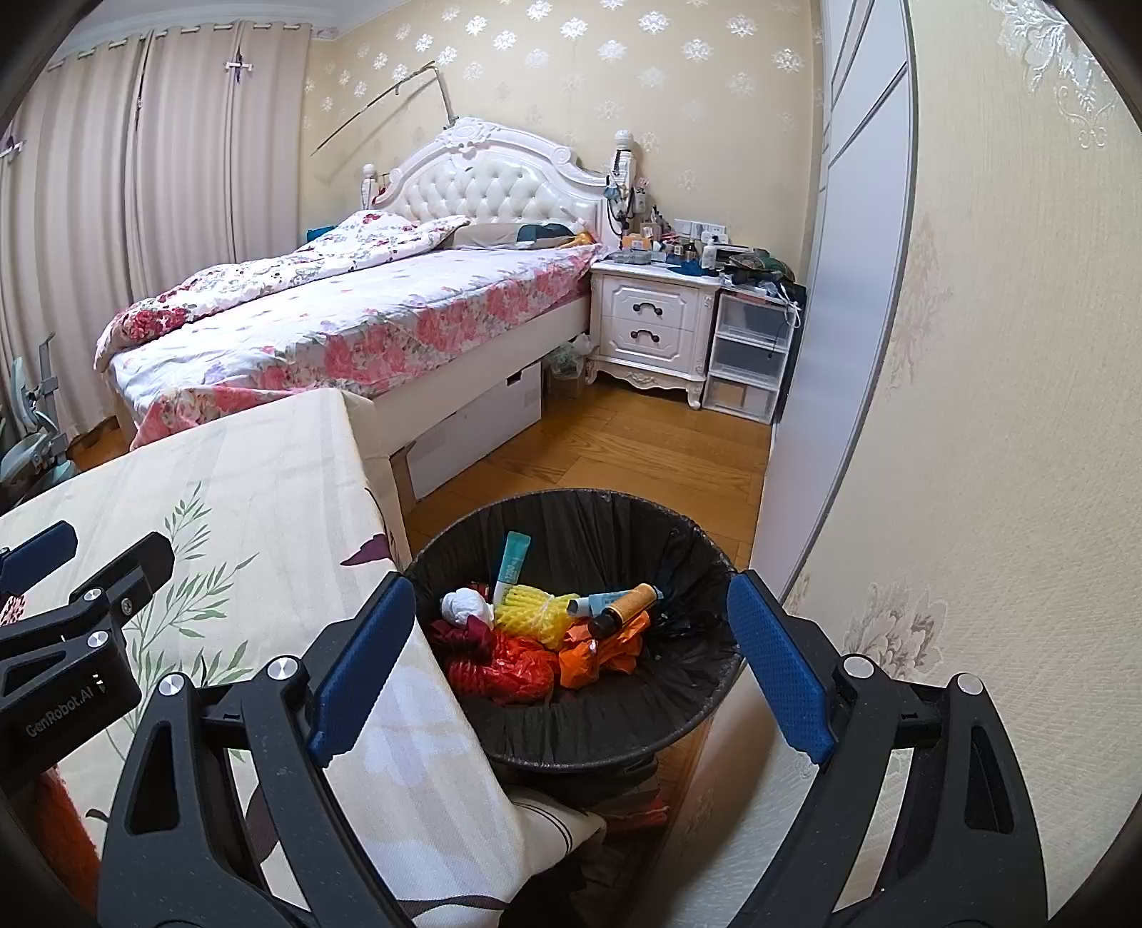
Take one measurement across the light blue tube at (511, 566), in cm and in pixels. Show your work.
Real span ≈ 6.3 cm
Edges: (504, 596), (520, 533)
Span in the image = √((520 − 504)² + (596 − 533)²) = 65 px
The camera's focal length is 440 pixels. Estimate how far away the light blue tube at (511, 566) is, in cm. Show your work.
Distance from the camera = focal length × real span ÷ span in the image = 440 × 6.3 ÷ 65 = 42.6 cm
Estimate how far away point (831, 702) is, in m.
0.062
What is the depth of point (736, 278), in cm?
154.9
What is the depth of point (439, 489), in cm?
132.4
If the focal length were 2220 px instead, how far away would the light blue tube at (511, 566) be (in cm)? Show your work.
Distance from the camera = focal length × real span ÷ span in the image = 2220 × 6.3 ÷ 65 = 215.2 cm
